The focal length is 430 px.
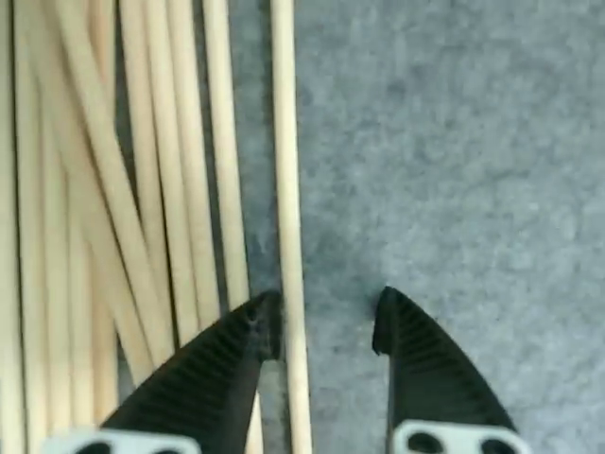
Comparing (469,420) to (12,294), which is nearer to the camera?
(469,420)

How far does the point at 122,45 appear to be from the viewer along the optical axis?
12.1 centimetres

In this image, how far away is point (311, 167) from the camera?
127mm

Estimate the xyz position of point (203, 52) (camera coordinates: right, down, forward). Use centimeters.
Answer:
(-3.2, -5.1, 12.4)

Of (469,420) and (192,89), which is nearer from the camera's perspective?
(469,420)

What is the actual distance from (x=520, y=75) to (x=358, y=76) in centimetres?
5.0

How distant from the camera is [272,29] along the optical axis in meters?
0.121

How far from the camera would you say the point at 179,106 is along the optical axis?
12.0 centimetres

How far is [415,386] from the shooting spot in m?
0.090

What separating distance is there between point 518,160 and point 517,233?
0.023 meters

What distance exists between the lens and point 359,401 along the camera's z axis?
0.441 feet

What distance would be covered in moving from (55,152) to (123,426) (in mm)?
80

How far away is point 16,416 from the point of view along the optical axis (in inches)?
4.68

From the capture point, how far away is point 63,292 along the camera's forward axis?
12.5 cm

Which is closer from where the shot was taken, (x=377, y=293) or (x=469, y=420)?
(x=469, y=420)

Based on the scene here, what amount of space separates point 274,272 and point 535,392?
0.095 m

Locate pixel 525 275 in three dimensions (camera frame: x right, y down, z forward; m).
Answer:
(0.068, 0.016, 0.137)

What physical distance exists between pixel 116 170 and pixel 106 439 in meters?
0.070

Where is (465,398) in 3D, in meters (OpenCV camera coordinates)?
(0.031, 0.035, 0.087)

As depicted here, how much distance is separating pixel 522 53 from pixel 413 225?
6.2 cm

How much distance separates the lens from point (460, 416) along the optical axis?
82 millimetres
